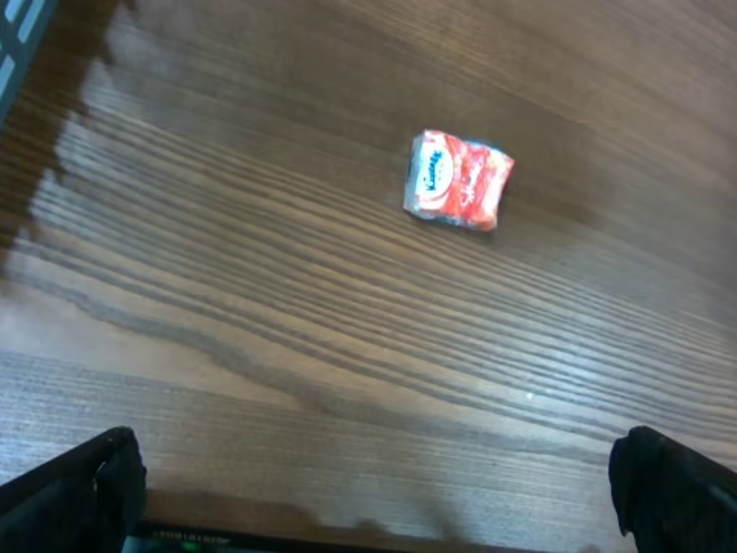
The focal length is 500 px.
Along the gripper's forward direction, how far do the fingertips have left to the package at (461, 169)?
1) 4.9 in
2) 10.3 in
2) 10.3 in
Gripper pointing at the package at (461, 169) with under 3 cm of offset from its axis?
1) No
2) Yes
1) No
